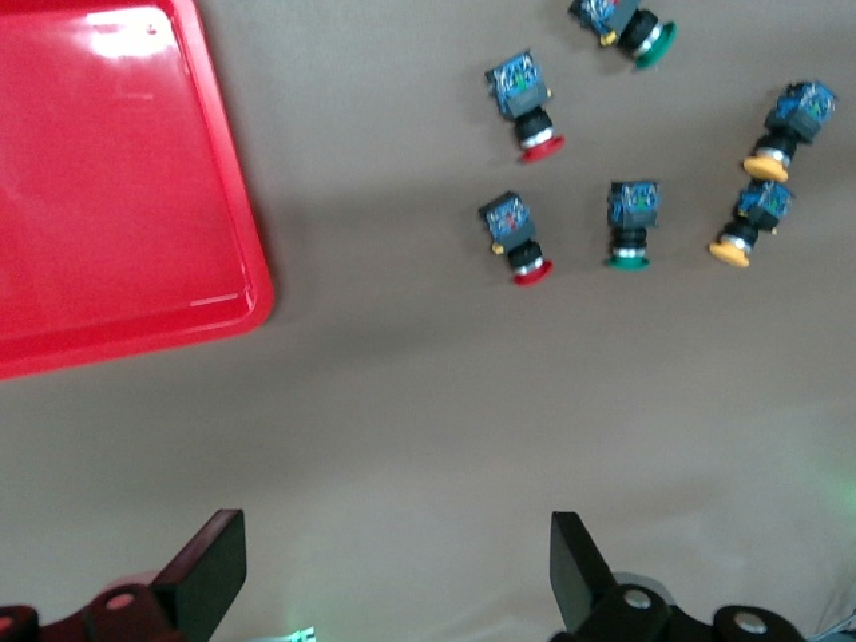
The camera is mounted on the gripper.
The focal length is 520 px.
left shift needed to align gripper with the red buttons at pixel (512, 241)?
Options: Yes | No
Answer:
No
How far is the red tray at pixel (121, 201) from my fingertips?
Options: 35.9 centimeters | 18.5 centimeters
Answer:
35.9 centimeters
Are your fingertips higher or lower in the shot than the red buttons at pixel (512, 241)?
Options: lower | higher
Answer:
lower
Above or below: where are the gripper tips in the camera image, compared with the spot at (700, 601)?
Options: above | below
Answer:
above
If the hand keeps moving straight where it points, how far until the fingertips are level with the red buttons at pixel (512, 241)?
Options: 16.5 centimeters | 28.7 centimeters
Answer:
28.7 centimeters
